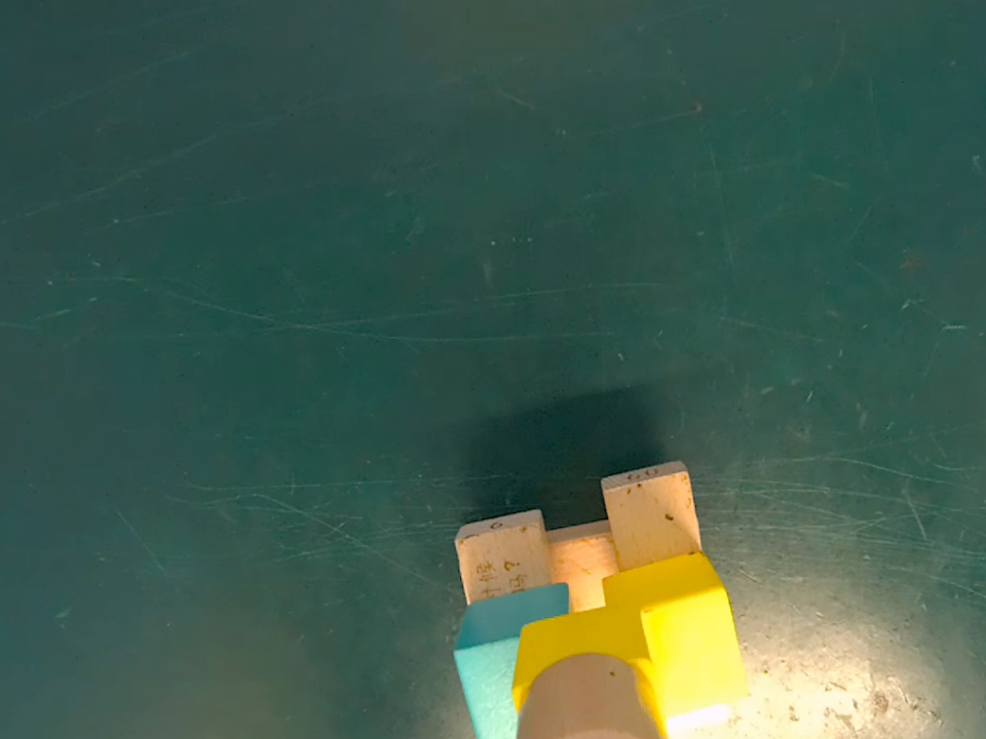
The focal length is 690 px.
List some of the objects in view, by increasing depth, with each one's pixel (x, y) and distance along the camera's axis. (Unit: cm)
1. yellow wooden block: [671, 620], 17.5 cm
2. natural wooden block: [504, 555], 20.0 cm
3. natural wooden block: [652, 517], 20.0 cm
4. natural wooden block: [580, 557], 20.8 cm

